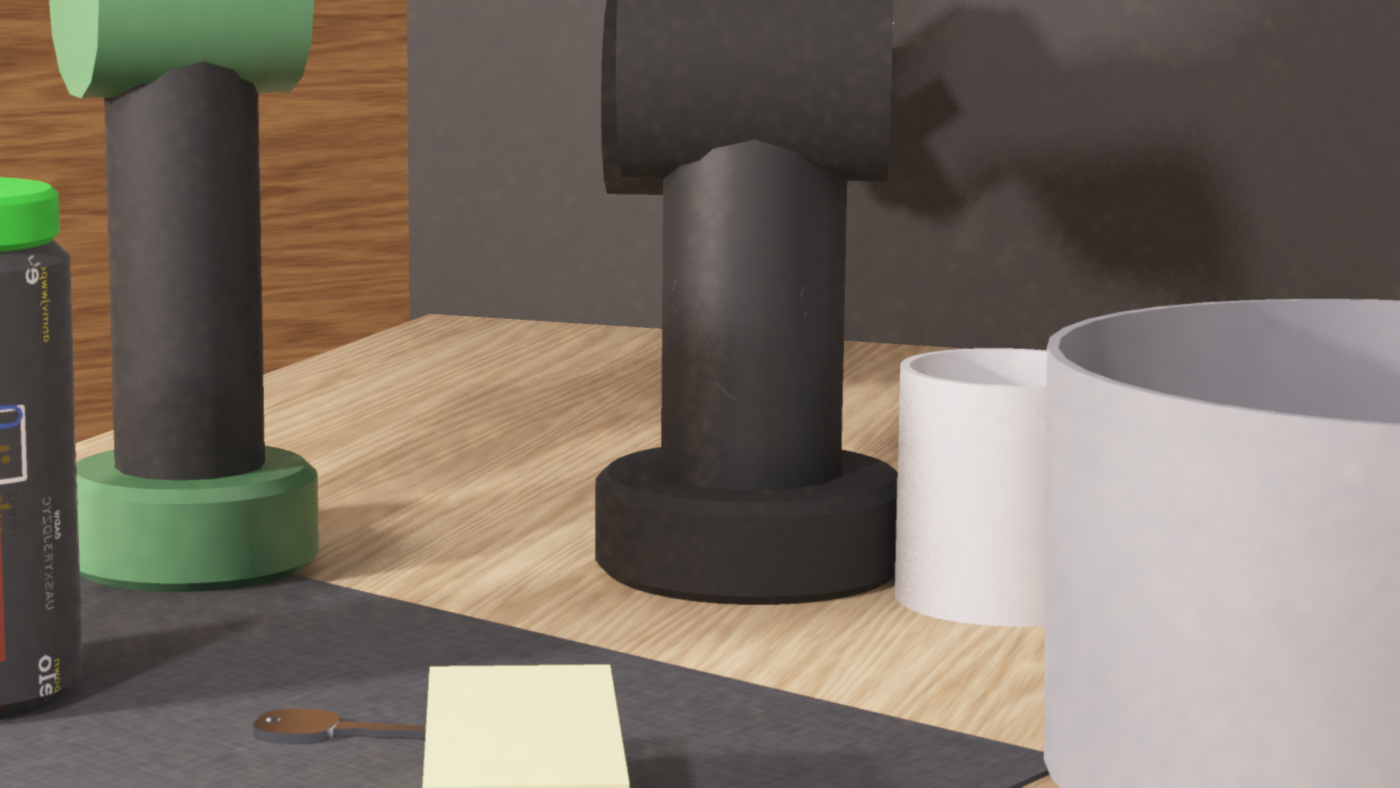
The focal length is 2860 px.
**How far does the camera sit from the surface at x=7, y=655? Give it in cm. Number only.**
80.6

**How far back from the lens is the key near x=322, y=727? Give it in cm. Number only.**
79.9

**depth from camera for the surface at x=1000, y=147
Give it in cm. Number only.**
143.0

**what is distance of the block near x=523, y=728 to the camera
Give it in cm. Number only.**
70.8

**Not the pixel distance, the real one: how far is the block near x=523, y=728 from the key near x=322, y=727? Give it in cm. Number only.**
11.0

